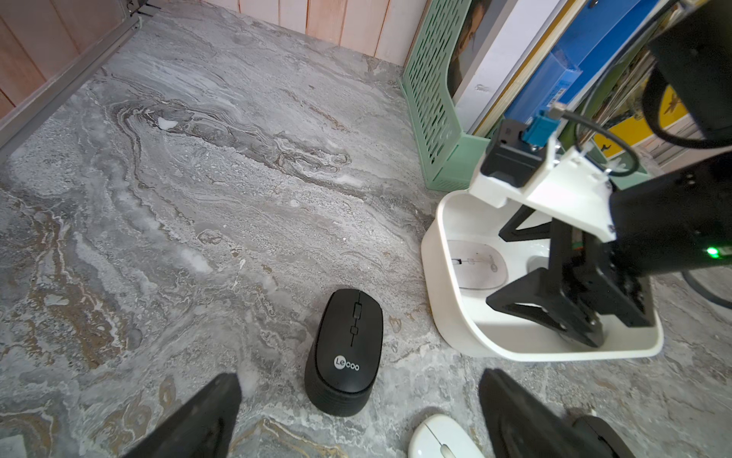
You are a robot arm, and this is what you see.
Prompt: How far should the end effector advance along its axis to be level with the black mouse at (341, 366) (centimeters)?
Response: About 7.0 cm, forward only.

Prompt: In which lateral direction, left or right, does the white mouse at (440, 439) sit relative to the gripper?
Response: Confirmed: right.

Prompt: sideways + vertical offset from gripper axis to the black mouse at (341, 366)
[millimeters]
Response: You'd move 14 mm to the left and 85 mm down.

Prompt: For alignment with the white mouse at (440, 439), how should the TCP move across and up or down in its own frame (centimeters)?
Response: Aligning the claw with the white mouse at (440, 439) in the tool frame takes 6.4 cm to the right and 13.8 cm down.

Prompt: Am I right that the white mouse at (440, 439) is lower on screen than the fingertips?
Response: Yes.

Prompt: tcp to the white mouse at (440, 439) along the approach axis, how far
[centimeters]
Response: 5.0 cm ahead.

